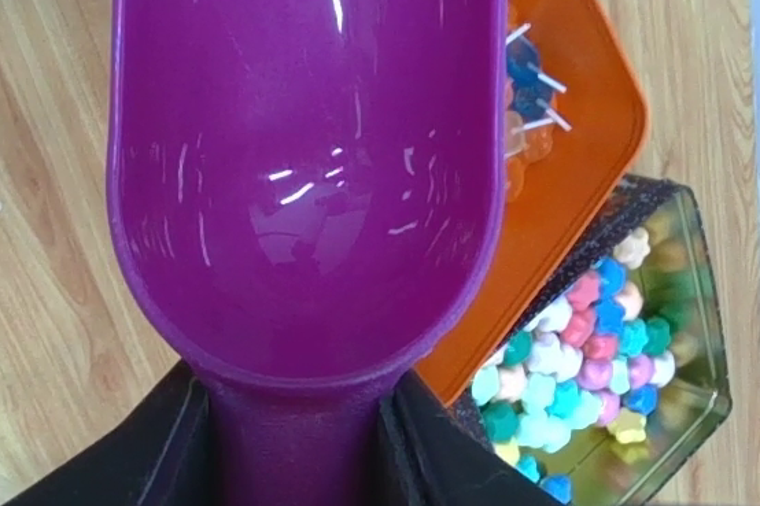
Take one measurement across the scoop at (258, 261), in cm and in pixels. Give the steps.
Real span ≈ 4.9 cm
Opposite edges: (118, 258), (485, 267)
Apparent span = √((485 − 118)² + (267 − 258)²) = 367 px
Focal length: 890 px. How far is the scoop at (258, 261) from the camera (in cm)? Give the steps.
Depth = focal length × real span ÷ apparent span = 890 × 4.9 ÷ 367 = 11.9 cm
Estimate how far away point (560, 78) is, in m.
0.435
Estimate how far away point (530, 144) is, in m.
0.445
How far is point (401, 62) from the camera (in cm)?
11.7
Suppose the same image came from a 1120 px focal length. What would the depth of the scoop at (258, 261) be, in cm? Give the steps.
Depth = focal length × real span ÷ apparent span = 1120 × 4.9 ÷ 367 = 15.0 cm
